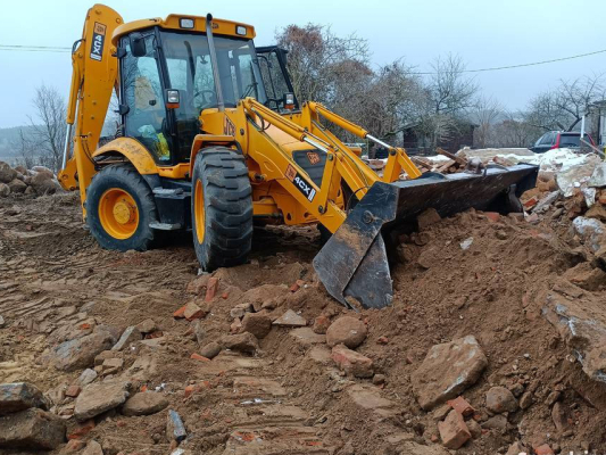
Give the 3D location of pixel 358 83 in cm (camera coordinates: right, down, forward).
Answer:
(223, -577, 2329)

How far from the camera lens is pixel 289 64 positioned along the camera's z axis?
814 inches

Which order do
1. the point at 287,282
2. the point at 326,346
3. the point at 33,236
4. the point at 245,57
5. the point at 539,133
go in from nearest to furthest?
the point at 326,346, the point at 287,282, the point at 245,57, the point at 33,236, the point at 539,133

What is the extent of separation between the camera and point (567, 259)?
408cm

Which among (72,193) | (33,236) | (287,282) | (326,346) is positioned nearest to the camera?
(326,346)

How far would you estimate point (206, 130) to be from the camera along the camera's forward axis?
6671 mm

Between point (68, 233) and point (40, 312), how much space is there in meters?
3.51

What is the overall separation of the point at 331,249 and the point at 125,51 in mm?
4181

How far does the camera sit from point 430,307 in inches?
156

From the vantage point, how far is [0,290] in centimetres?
600

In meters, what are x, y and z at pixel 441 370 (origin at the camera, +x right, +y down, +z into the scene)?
(0.79, 0.81, 3.29)

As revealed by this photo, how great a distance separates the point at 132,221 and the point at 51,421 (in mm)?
4737

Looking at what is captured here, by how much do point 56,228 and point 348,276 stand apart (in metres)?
6.48

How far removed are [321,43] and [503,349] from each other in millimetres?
20648

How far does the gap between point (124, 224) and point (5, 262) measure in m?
1.48

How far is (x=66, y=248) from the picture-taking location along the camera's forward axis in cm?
792

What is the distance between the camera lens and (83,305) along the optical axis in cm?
542

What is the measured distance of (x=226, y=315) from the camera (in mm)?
4801

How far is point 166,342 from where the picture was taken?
171 inches

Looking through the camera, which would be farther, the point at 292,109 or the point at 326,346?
the point at 292,109

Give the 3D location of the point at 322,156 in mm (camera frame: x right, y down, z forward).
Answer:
(205, -753, 6158)

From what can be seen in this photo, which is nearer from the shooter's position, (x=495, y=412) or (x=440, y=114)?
(x=495, y=412)

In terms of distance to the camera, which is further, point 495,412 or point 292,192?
point 292,192
